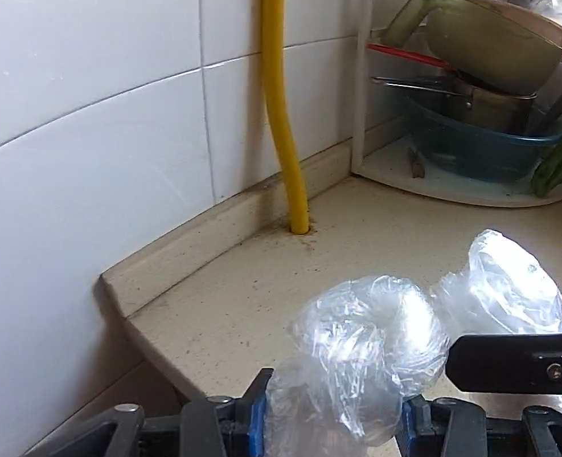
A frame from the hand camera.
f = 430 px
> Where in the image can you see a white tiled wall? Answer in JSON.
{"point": [44, 142]}
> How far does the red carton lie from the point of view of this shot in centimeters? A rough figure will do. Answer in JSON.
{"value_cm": null}
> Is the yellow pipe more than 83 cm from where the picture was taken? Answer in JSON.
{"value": false}
